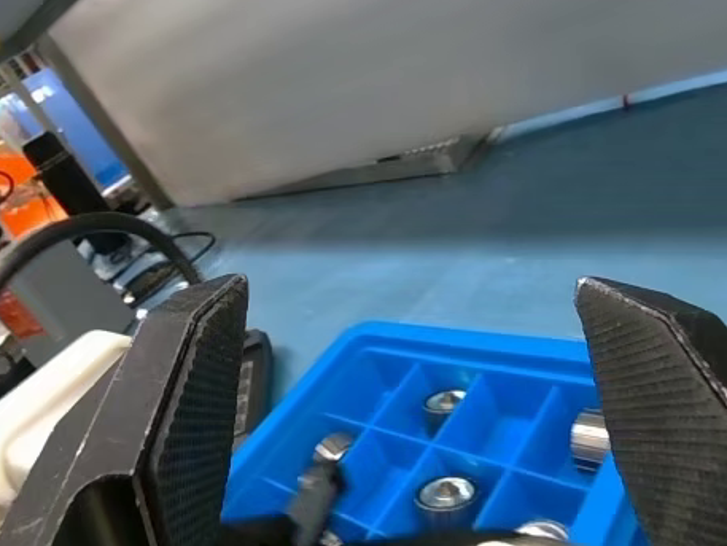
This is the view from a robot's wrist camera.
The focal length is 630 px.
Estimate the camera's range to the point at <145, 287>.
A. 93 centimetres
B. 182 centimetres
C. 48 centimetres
A.
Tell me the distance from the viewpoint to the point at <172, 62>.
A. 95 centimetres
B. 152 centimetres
A.
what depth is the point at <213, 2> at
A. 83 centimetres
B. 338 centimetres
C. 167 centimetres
A.
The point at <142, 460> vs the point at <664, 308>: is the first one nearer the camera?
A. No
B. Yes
B.
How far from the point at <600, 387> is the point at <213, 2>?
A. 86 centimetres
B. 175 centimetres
A.
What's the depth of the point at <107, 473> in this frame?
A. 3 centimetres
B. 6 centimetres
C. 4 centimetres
B.
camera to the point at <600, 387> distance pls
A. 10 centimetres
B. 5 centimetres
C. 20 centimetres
A.
